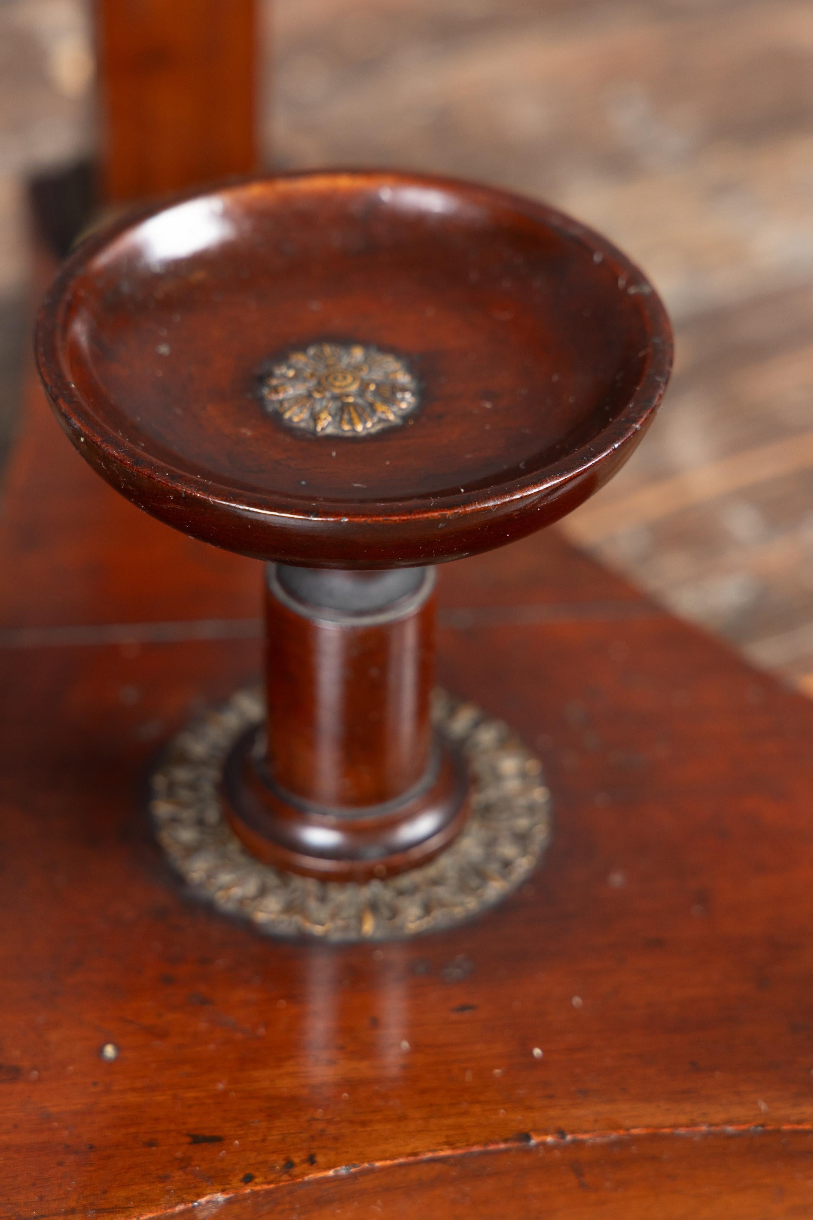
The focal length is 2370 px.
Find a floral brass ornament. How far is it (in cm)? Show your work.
Position in the image: (340, 389)
Edge pixels: (262, 388), (417, 392)
Apparent size = √((417 − 262)² + (392 − 388)²) = 155 px
Real size ≈ 2.5 cm
Distance = focal length × real size / apparent size = 2370 × 2.5 / 155 = 38.2 cm
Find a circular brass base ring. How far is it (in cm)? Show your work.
Position in the image: (355, 903)
Edge pixels: (157, 833), (549, 837)
Apparent size = √((549 − 157)² + (837 − 833)²) = 392 px
Real size ≈ 7.0 cm
Distance = focal length × real size / apparent size = 2370 × 7.0 / 392 = 42.3 cm
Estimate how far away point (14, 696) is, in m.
0.448
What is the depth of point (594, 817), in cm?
43.3
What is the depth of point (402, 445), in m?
0.371
